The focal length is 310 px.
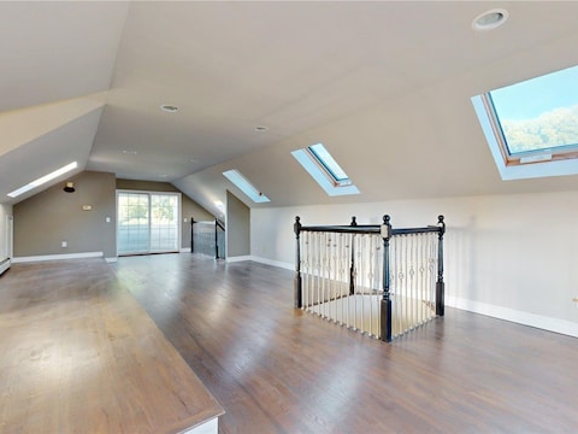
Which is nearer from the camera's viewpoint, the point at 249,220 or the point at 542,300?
the point at 542,300

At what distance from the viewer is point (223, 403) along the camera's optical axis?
85.6 inches

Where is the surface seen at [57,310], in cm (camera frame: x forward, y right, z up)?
(404, -276, -112)

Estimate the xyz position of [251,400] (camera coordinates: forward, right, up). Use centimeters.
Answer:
(218, -25, -127)

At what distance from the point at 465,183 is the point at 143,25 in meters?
3.68

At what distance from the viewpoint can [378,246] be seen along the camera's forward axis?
14.9 feet

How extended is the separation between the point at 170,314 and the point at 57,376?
5.96ft

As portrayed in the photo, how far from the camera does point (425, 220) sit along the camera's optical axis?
4.53 m

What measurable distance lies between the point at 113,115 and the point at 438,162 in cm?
401

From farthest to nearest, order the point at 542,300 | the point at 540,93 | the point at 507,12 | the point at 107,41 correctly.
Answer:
1. the point at 542,300
2. the point at 540,93
3. the point at 107,41
4. the point at 507,12

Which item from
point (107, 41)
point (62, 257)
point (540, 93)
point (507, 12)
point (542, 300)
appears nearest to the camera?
point (507, 12)

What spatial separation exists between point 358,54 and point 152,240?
10044mm

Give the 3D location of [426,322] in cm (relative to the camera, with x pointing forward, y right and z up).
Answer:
(358, 167, -127)

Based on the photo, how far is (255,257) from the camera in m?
8.75

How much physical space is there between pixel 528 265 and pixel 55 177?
8.80m

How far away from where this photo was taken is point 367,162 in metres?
4.40

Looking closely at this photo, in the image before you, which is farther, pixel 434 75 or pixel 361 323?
pixel 361 323

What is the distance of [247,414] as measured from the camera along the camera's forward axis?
6.70ft

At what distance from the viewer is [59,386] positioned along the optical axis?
220 centimetres

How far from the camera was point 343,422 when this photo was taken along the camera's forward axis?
6.18ft

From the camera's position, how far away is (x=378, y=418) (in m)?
1.89

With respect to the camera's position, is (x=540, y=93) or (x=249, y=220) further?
(x=249, y=220)

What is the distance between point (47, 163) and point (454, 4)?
5787 millimetres
